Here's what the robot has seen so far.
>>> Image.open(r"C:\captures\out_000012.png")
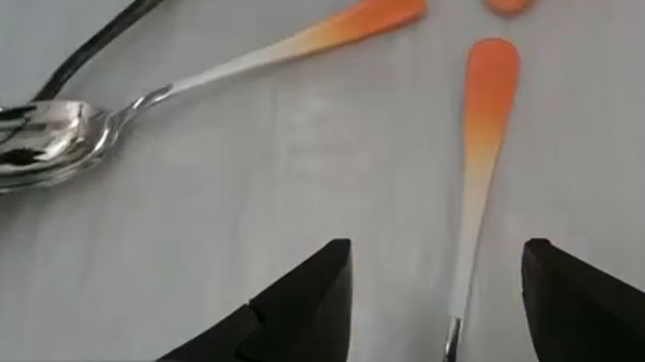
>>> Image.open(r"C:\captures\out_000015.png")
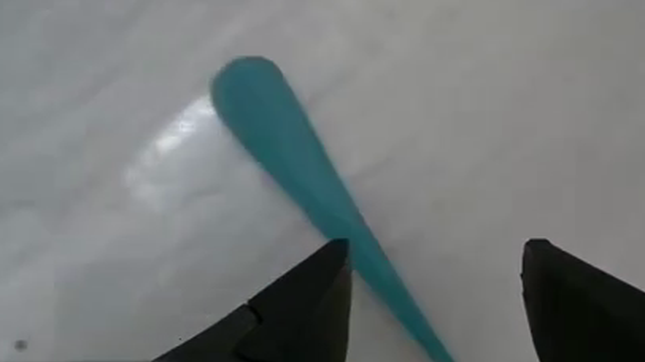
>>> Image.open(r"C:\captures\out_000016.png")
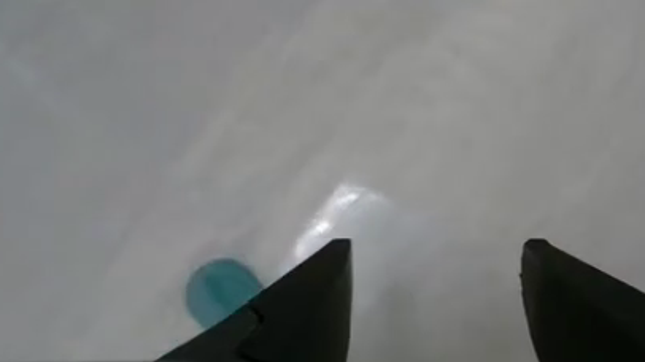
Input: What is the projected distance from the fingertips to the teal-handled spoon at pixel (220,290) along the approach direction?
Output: ~3.2 cm
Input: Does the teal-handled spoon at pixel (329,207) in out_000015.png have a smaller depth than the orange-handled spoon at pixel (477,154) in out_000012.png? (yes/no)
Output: Yes
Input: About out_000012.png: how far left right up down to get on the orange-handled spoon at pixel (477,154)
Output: Right 1.7 cm and up 0.5 cm
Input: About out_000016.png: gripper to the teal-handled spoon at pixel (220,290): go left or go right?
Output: Left
